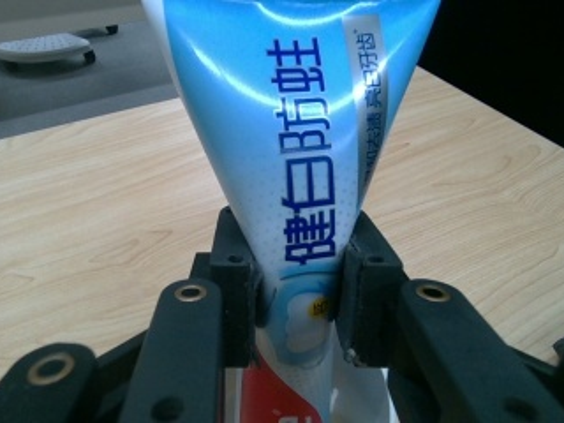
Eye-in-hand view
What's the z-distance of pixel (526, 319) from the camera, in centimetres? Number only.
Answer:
25.7
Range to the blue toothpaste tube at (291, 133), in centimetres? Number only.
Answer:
7.6
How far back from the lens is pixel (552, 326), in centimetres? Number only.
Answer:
25.5
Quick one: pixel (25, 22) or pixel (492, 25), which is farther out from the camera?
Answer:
pixel (25, 22)
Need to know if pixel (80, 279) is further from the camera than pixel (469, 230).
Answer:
Nope.
